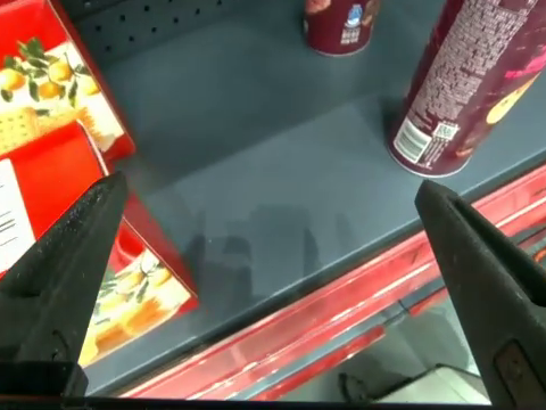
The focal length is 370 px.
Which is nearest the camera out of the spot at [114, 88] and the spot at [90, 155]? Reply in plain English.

The spot at [90, 155] is closest.

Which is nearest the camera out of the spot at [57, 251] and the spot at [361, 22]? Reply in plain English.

The spot at [57, 251] is closest.

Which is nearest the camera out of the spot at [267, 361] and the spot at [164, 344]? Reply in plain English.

The spot at [164, 344] is closest.

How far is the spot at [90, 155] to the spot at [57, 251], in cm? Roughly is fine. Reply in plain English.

Approximately 7 centimeters.

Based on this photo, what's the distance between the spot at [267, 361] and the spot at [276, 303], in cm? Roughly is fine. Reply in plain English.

Just about 6 centimeters.

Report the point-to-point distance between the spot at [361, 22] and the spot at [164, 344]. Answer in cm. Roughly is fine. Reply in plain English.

Looks like 32 centimeters.

